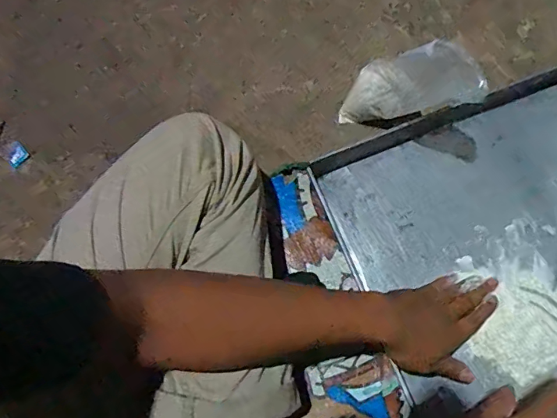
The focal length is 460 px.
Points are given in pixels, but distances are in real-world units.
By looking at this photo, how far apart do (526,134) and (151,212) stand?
0.499 m

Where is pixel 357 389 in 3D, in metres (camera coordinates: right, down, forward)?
(0.093, 0.212, 0.544)

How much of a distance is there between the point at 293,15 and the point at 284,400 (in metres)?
0.559

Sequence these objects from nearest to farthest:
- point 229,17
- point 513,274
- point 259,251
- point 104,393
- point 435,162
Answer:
point 104,393 → point 259,251 → point 513,274 → point 435,162 → point 229,17

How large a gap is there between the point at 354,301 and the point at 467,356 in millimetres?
193

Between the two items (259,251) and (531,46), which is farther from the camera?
(531,46)

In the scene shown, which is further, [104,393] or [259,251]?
[259,251]

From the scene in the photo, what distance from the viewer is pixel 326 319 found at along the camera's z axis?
1.402 feet

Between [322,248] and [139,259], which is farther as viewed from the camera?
[322,248]

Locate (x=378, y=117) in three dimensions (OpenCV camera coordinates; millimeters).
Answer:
(135, -123, 623)

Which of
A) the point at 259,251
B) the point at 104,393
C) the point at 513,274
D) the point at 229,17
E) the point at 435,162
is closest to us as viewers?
the point at 104,393

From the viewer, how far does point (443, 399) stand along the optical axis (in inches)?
21.19

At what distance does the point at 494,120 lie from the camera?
62.6 centimetres

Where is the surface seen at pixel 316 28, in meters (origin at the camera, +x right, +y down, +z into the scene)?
(0.059, -0.281, 0.720)

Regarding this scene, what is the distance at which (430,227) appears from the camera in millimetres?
599

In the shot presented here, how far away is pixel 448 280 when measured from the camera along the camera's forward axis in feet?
1.842

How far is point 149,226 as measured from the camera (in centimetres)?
44.5

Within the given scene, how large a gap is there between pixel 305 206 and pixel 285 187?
0.116ft

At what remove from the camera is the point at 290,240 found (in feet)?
1.973

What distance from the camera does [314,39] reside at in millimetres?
716

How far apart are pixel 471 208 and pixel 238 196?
31.9cm

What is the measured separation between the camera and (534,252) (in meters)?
0.574

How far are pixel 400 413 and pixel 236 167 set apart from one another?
33.7cm
